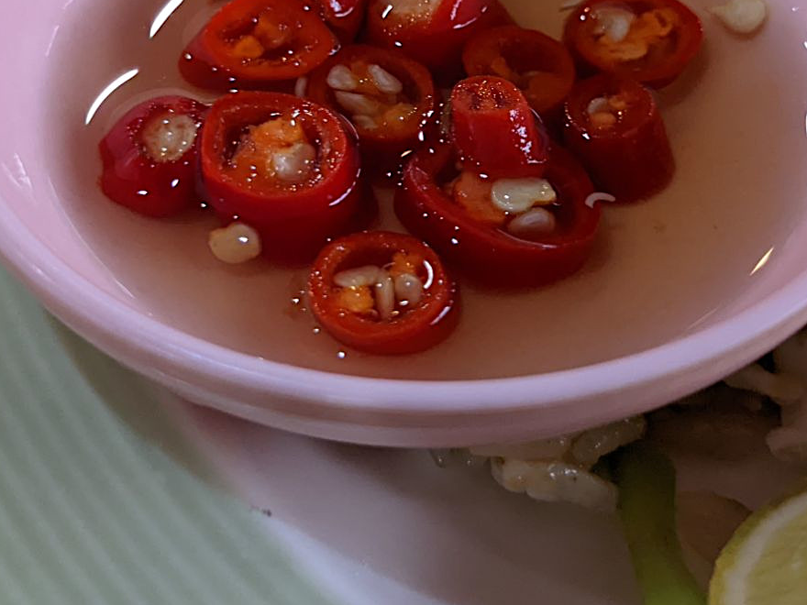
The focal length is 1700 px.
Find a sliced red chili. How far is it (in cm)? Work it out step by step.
Location: (496, 228)
Edge pixels: (393, 197), (593, 241)
Size in the image = sqrt((593 - 393)**2 + (241 - 197)**2) = 205 px
True size ~ 1.5 cm
Distance from the camera = focal length * true size / size in the image = 1700 * 1.5 / 205 = 12.4 cm
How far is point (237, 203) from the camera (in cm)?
12.3
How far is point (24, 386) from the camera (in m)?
0.121
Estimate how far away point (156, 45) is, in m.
0.139
